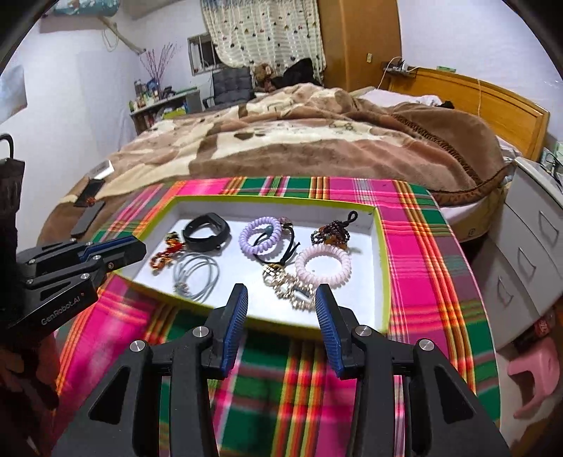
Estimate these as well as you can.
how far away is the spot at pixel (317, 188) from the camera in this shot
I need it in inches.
13.0
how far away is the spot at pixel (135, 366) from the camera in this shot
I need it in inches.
2.1
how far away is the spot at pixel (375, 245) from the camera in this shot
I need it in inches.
8.6
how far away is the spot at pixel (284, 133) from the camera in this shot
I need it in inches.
27.6
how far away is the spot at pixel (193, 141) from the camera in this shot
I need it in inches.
30.0
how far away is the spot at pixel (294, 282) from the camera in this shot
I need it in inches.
8.1
